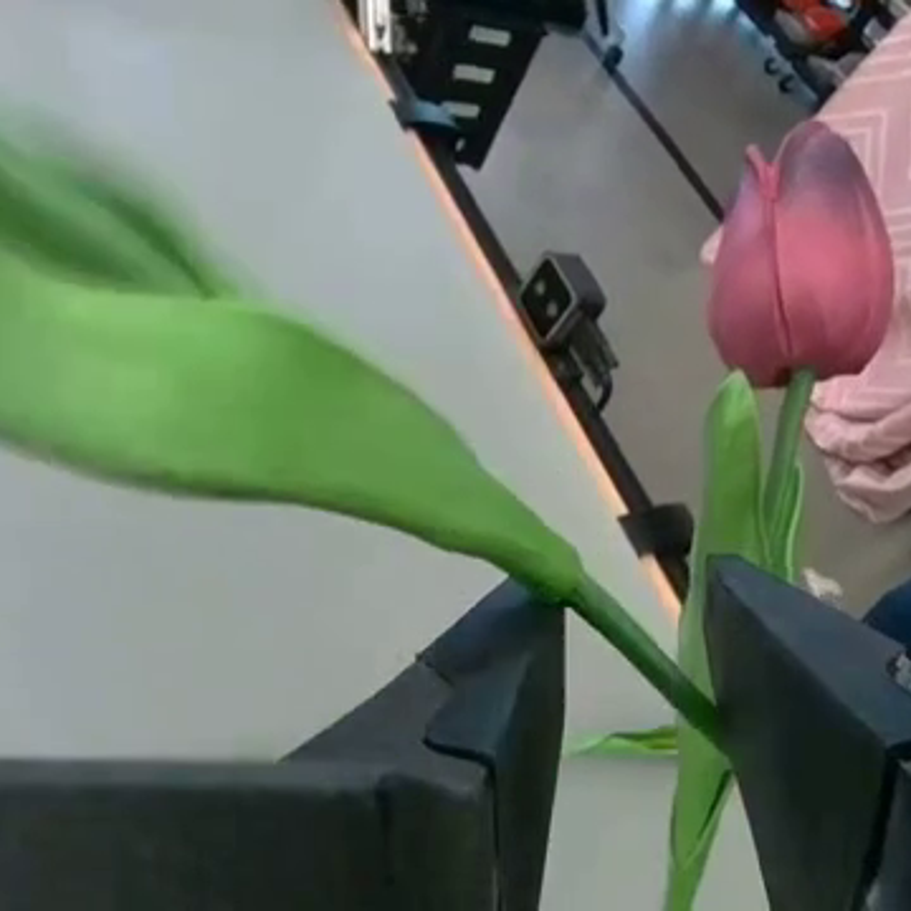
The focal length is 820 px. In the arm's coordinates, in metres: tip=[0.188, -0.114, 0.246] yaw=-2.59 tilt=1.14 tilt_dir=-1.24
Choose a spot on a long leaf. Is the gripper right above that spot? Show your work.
Long leaf: pixel (130, 380)
Going straight down, the gripper lands: below the image
Error right in the image ≈ -0.063 m
Error up in the image ≈ -0.007 m (measured in the arm's xy plane; from this camera angle, the point appears above the landing spot)
Image right, in the arm's axes = (cos(yaw), sin(yaw)) = (cos(-2.59), sin(-2.59)) = (-0.852, -0.524)
Image up, in the arm's axes = (-sin(yaw), cos(yaw)) = (0.524, -0.852)
Move = error right × image right + error up × image up = -0.063 × (-0.852, -0.524) + (-0.007) × (0.524, -0.852) = (0.050, 0.039) m
Target = tip + move = (0.188, -0.114) + (0.050, 0.039) = (0.238, -0.075) m
Length of the move = √(0.050² + 0.039²) = 0.063 m
Lined up (within 0.02 m)? 0.063 ≥ 0.02, so no
